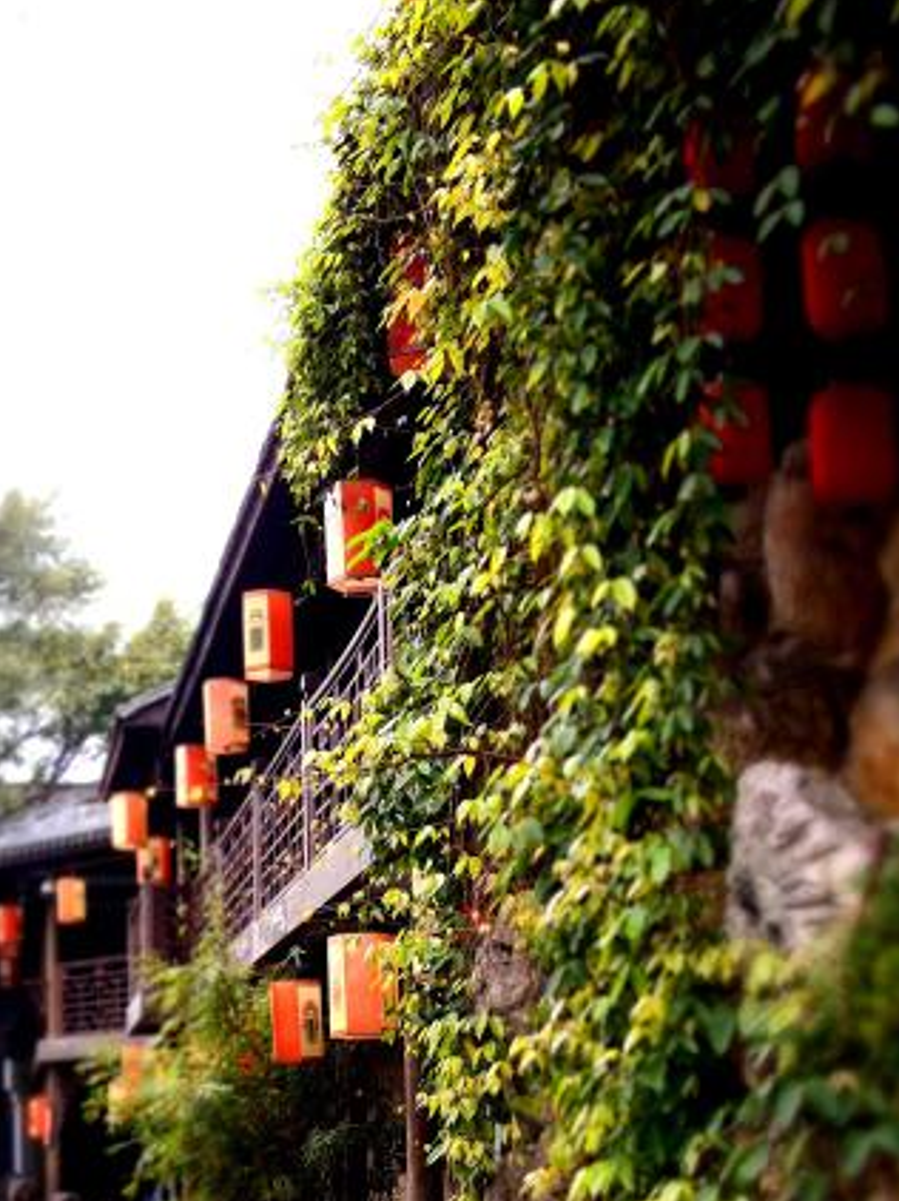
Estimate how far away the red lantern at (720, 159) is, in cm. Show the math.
Endpoints: (703, 127), (703, 192)
Physical size ≈ 18.7 cm
Size in the image = 192 − 127 = 65 px
Focal length ≈ 1800 px
Distance = focal length × physical size / size in the image = 1800 × 18.7 / 65 = 517.8 cm
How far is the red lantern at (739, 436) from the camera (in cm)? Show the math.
Endpoints: (735, 385), (735, 488)
Physical size ≈ 29.2 cm
Size in the image = 488 − 385 = 103 px
Distance = focal length × physical size / size in the image = 1800 × 29.2 / 103 = 510.3 cm
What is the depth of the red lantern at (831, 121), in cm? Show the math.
Endpoints: (825, 72), (825, 166)
Physical size ≈ 23.9 cm
Size in the image = 166 − 72 = 94 px
Distance = focal length × physical size / size in the image = 1800 × 23.9 / 94 = 457.7 cm
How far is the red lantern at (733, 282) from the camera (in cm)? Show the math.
Endpoints: (741, 237), (731, 342)
Physical size ≈ 30.1 cm
Size in the image = √((741 − 731)² + (342 − 237)²) = 105 px
Distance = focal length × physical size / size in the image = 1800 × 30.1 / 105 = 516.0 cm
